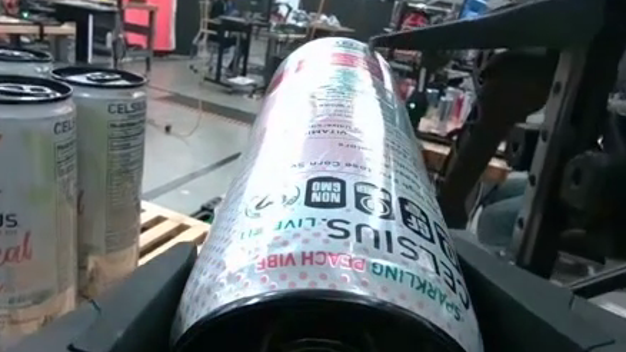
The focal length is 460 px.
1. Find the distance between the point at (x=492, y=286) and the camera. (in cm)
8 cm
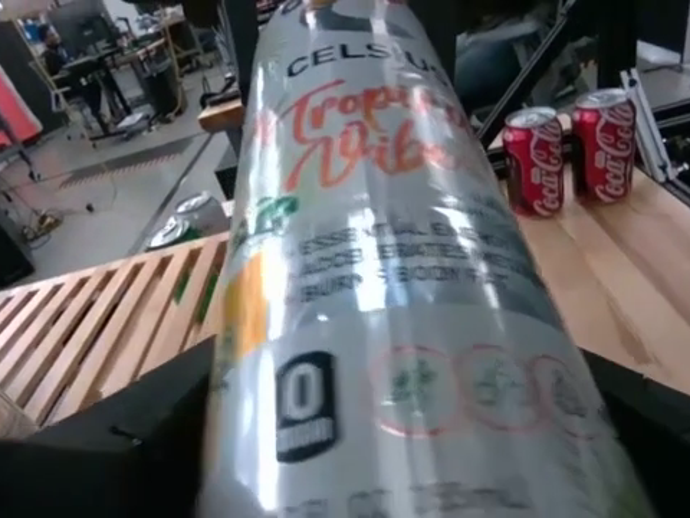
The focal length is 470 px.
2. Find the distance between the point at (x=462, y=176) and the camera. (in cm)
8 cm
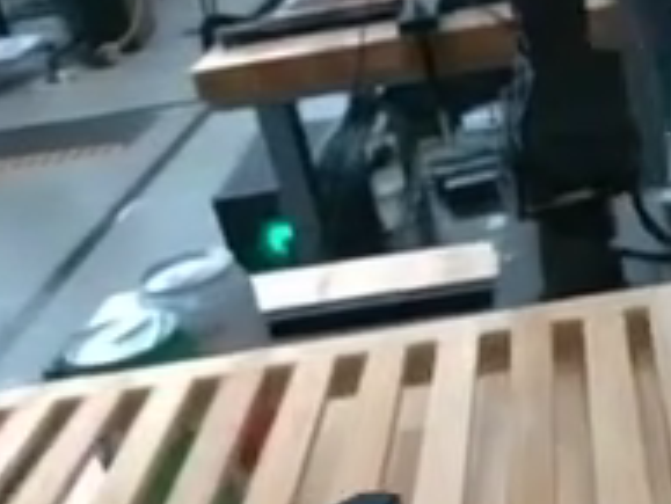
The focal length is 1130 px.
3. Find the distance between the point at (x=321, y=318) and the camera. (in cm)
86 cm
